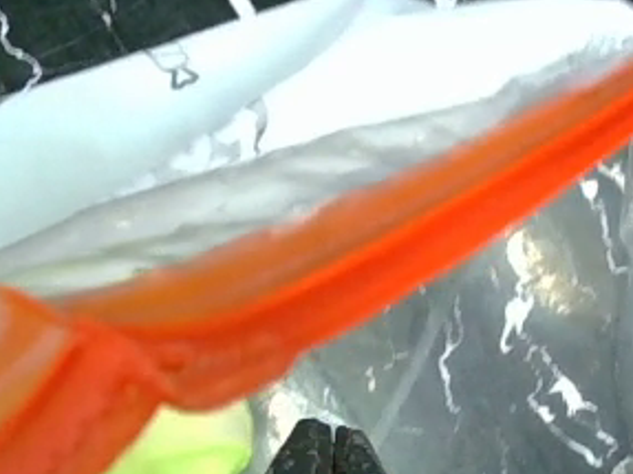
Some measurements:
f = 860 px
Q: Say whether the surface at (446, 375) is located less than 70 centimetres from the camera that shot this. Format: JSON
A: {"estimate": true}
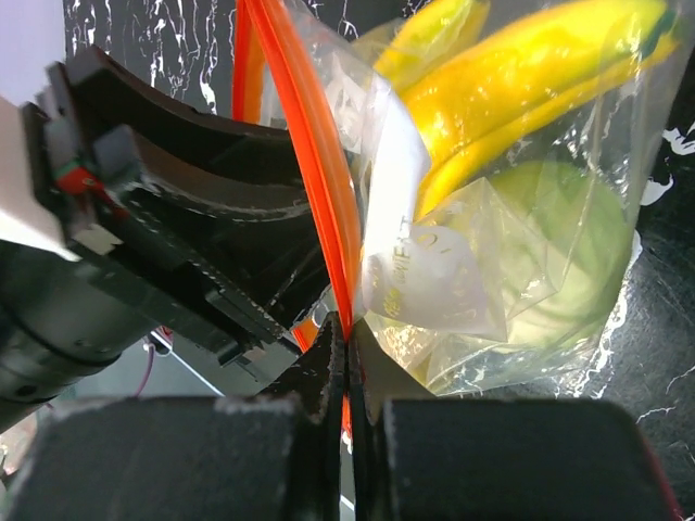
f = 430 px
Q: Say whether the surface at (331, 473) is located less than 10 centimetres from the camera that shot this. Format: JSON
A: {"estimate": true}
